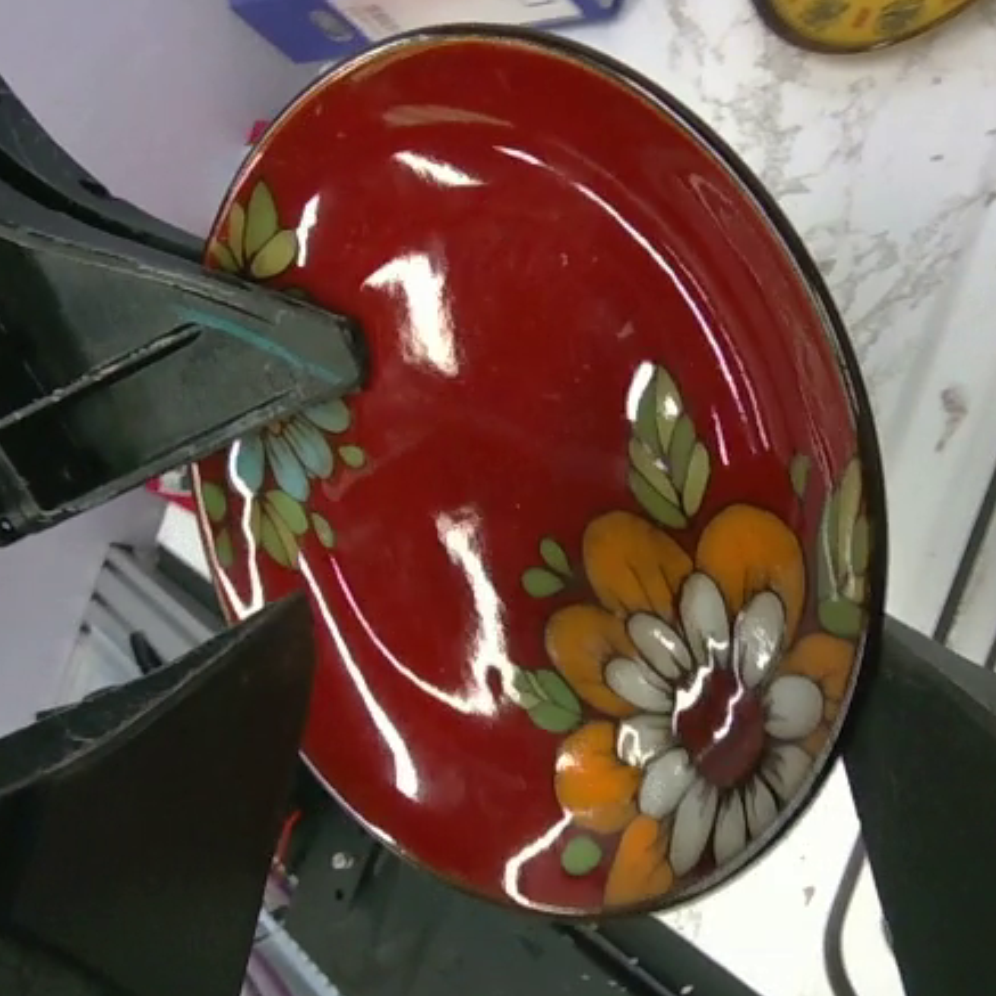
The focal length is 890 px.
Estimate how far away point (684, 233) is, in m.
0.133
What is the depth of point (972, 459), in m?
0.352
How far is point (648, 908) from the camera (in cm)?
15.2
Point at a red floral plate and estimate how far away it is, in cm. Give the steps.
Location: (580, 539)
Edge pixels: (328, 76), (747, 865)
Apparent size = √((747 - 328)² + (865 - 76)²) = 893 px
Physical size ≈ 15.1 cm
Depth = focal length × physical size / apparent size = 890 × 15.1 / 893 = 15.0 cm
